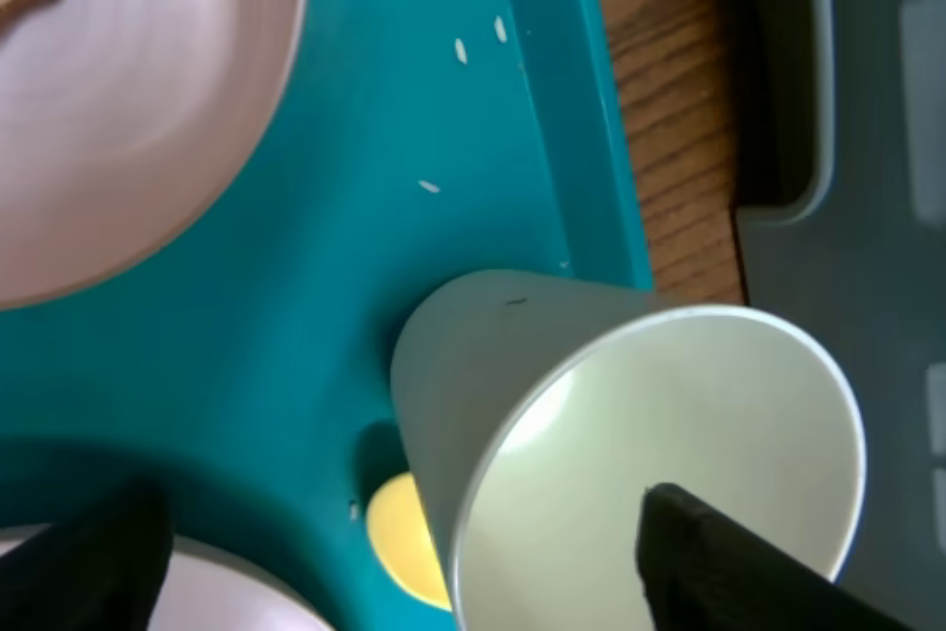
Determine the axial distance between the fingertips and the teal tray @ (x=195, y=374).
The teal tray @ (x=195, y=374): 6.5 cm.
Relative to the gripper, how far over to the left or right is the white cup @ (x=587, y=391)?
Estimate: 4.9 cm to the right.
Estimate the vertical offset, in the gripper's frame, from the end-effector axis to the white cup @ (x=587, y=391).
It's 2.7 cm down.
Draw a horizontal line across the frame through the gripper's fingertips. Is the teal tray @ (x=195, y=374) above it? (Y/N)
Y.
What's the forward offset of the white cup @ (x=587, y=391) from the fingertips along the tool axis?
Around 6.7 cm forward.
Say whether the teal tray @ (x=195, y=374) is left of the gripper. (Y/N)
Y
